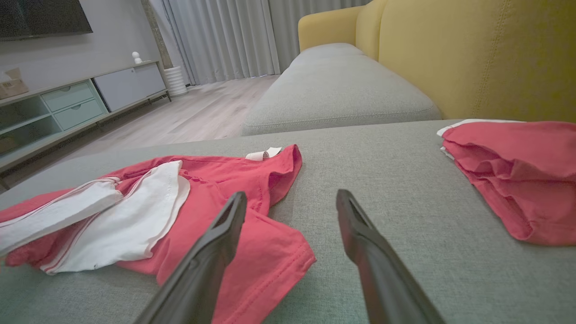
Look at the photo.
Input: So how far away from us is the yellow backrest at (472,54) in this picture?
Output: Around 0.46 metres.
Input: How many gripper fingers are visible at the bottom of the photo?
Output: Two fingers
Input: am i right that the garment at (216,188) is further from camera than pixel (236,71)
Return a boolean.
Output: False
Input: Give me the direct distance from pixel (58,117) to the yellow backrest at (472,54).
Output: Around 2.44 metres.
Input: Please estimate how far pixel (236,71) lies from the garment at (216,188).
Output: Around 3.81 metres.
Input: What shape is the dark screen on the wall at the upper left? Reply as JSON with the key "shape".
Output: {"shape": "rectangular"}
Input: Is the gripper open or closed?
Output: The gripper is open.
